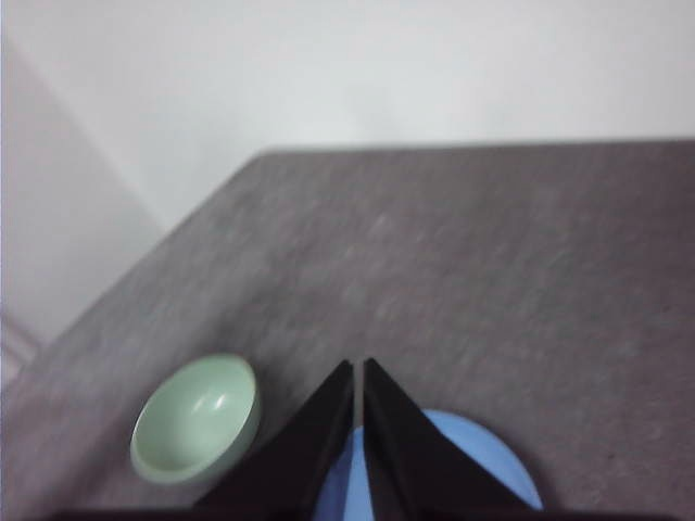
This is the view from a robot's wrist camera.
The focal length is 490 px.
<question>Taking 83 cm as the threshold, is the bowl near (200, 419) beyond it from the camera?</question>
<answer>Nope.</answer>
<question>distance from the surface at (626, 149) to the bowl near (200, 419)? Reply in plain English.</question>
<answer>The real-world distance between the surface at (626, 149) and the bowl near (200, 419) is approximately 63.2 cm.</answer>
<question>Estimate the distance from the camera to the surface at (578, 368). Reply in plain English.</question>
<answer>The depth of the surface at (578, 368) is 44.7 cm.</answer>
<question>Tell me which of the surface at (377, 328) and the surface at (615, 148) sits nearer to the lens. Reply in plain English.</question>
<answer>Of the surface at (377, 328) and the surface at (615, 148), the lower depth value goes to the surface at (377, 328).</answer>
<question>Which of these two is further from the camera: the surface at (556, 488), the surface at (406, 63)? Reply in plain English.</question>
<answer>Of the surface at (556, 488) and the surface at (406, 63), the camera is farther from the surface at (406, 63).</answer>
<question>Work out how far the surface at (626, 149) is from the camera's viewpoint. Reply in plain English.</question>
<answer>The surface at (626, 149) sits 65.0 cm from the camera.</answer>
